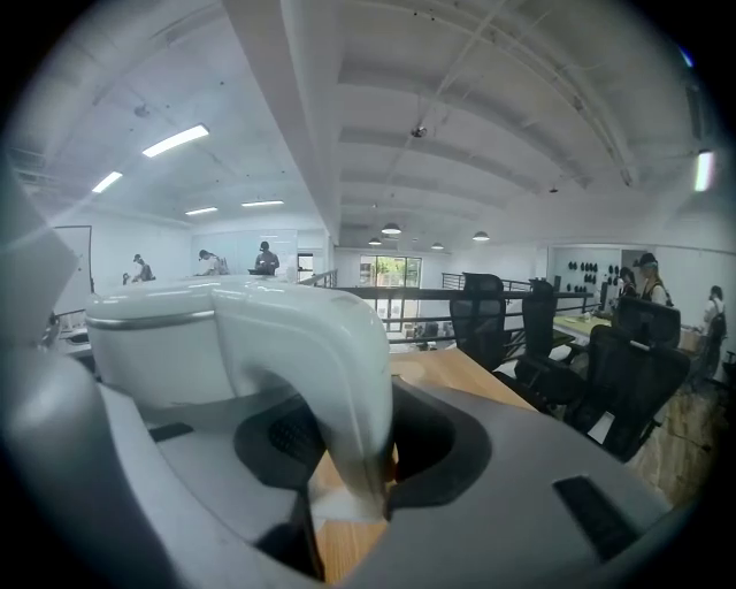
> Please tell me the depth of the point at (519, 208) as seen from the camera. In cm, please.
398.3 centimetres
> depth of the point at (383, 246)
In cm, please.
677.1 centimetres
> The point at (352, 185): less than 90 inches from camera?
no
